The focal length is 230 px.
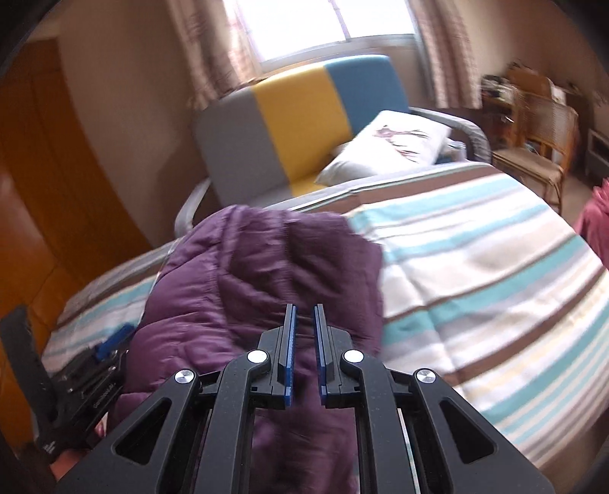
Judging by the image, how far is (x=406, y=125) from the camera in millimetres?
730

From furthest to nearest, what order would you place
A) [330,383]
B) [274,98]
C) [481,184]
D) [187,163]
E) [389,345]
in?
[187,163], [274,98], [481,184], [389,345], [330,383]

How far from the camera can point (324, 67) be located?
2.896 feet

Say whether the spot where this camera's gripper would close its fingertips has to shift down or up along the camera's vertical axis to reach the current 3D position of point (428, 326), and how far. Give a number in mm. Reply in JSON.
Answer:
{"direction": "down", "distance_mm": 39}

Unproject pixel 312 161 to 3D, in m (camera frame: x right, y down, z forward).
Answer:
(0.035, -0.437, 1.076)

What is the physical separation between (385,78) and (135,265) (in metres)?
1.36

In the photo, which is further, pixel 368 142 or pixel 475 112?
pixel 475 112

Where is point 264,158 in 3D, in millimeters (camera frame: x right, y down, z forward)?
(-194, -447, 1053)

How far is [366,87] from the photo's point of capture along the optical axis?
93.2 centimetres

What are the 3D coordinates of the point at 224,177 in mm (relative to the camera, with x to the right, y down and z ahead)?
(-398, -370, 1075)

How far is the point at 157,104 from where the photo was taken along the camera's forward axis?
101.5 cm

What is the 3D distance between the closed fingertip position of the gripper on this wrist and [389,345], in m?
0.12

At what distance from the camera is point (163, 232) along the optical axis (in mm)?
1577

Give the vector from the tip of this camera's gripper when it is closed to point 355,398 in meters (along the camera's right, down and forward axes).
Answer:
(0.015, 0.011, -0.065)

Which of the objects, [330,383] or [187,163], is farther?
[187,163]

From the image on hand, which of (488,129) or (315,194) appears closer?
(315,194)

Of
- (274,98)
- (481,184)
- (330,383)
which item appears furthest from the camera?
(274,98)

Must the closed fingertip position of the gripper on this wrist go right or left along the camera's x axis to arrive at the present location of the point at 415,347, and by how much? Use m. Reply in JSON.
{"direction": "right", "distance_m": 0.104}

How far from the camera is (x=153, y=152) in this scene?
1.21m

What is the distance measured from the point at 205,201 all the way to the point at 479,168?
1.21 m

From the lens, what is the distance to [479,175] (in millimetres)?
373

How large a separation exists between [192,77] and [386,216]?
4.053ft

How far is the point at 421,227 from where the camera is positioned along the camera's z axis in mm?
315

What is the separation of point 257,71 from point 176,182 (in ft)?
2.89

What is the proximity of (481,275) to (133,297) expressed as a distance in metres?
0.67

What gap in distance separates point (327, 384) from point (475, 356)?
18.8 centimetres

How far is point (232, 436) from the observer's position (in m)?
0.04
